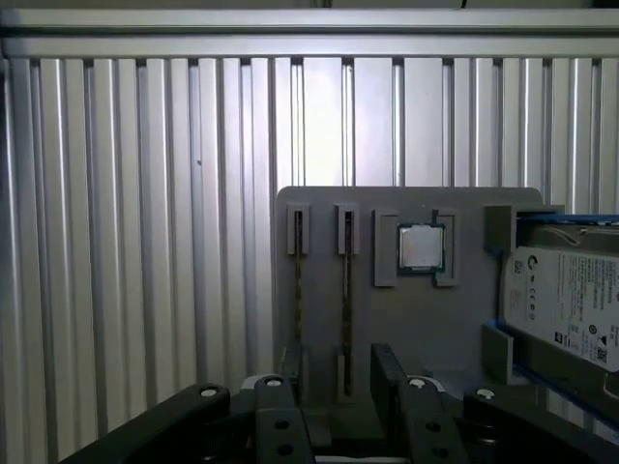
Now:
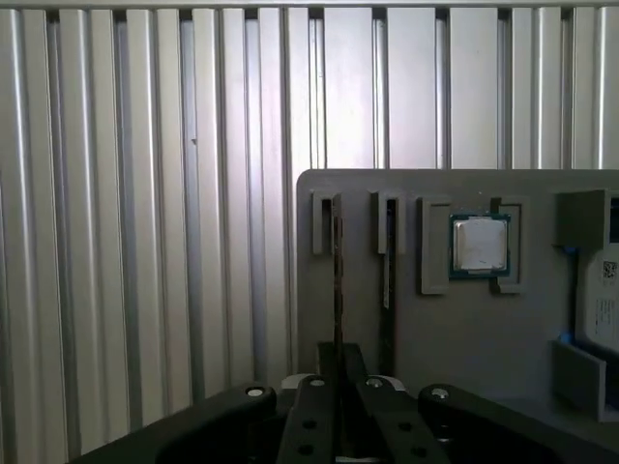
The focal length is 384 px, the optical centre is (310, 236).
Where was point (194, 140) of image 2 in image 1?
[199, 162]
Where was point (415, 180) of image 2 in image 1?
[373, 195]
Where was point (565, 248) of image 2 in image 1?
[492, 250]
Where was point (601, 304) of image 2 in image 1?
[513, 295]
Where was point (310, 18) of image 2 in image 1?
[292, 66]
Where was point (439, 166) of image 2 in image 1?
[394, 184]
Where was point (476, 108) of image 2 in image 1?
[424, 138]
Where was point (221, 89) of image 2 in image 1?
[221, 122]
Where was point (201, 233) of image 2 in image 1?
[205, 235]
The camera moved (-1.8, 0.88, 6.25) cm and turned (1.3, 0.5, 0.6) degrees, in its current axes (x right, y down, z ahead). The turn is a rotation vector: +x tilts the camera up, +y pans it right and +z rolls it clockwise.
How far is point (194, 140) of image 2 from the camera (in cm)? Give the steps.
Match in image 1: (199, 162)
Lens distortion: small
Without the rotation = (199, 162) rotated by (-1.3, -0.5, -0.6) degrees = (195, 172)
Disparity in y = 172 − 140 = 32 px
Pixels from centre = 172 − 236 = -64 px
Depth = (focal length × move down − pixels from centre × move ahead) / disparity = (384 × 0.88 − (-64) × 6.25) / 32 = (337.92 − (-400)) / 32 = 737.92 / 32 = 23.1 cm
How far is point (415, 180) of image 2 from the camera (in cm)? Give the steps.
Match in image 1: (373, 195)
Lens distortion: small
Without the rotation = (373, 195) rotated by (-1.3, -0.5, -0.6) degrees = (369, 203)
Disparity in x = 369 − 415 = -46 px
Pixels from centre = 369 − 310 = 59 px
Depth = (focal length × move right − pixels from centre × move ahead) / disparity = (384 × (-1.8) − 59 × 6.25) / (-46) = (-691.2 − 368.75) / (-46) = -1059.95 / (-46) = 23.0 cm
